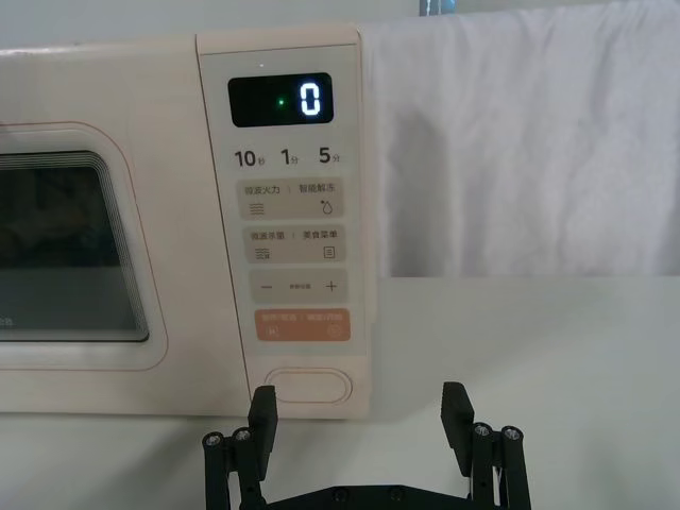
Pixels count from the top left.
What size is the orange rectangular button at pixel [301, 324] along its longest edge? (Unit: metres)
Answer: ~0.058 m
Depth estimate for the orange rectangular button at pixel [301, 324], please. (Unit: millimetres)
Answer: ~257 mm
